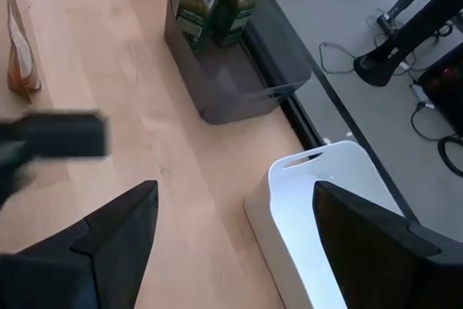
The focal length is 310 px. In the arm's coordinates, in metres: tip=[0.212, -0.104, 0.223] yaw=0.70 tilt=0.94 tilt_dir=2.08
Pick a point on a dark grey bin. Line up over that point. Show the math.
Dark grey bin: at (241, 78)
Where the gripper would land: (157, 278)
Offset right in the image ~ 0.099 m
Offset up in the image ~ 0.275 m
Image right, in the arm's axes = (cos(yaw), sin(yaw)) = (cos(0.70), sin(0.70)) = (0.765, 0.644)
Image up, in the arm's axes = (-sin(yaw), cos(yaw)) = (-0.644, 0.765)
Move = offset right * image right + offset up * image up = 0.099 * (0.765, 0.644) + 0.275 * (-0.644, 0.765) = (-0.101, 0.274) m
Goal = tip + move = (0.212, -0.104) + (-0.101, 0.274) = (0.111, 0.170) m
Length of the move = sqrt((-0.101)**2 + 0.274**2) = 0.292 m
Lined up already (within 0.02 m)? 0.292 >= 0.02, so no
